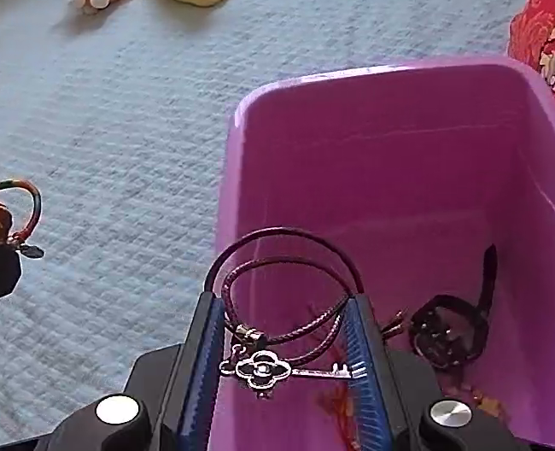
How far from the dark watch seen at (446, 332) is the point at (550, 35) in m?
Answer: About 0.293 meters
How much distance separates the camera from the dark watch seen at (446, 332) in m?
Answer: About 0.409 meters
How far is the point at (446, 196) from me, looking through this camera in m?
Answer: About 0.504 meters
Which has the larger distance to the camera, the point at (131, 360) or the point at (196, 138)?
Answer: The point at (196, 138)
